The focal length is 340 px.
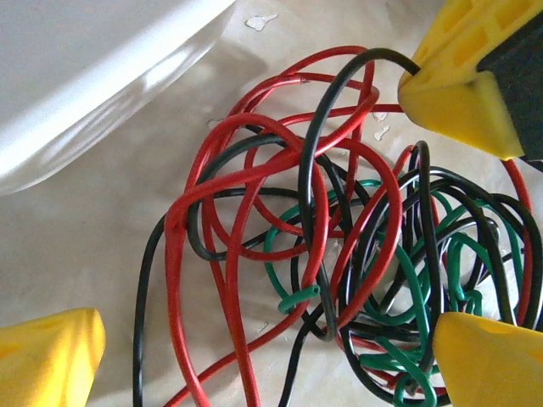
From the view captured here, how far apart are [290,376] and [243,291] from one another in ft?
0.130

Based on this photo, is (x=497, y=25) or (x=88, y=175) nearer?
(x=497, y=25)

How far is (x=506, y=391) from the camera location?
0.223 ft

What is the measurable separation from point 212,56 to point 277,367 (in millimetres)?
132

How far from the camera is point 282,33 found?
151 mm

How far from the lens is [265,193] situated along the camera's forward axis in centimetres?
14.0

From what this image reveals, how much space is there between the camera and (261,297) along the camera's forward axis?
0.137 m

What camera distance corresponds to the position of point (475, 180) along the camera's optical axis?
0.180 m

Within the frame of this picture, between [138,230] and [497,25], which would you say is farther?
[138,230]

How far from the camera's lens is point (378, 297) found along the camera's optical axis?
0.501ft

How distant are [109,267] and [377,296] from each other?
0.374 ft

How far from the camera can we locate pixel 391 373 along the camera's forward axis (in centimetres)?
13.9

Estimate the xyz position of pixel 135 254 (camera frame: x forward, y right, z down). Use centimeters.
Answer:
(12.4, -4.8, 1.8)

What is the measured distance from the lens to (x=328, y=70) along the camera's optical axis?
6.19 inches

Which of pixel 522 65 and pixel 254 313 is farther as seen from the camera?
pixel 254 313

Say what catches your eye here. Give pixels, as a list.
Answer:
- cables (322,237)

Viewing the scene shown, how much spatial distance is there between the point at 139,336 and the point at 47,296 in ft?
0.112

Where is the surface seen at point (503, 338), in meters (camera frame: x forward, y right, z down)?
(0.073, 0.053, 0.029)
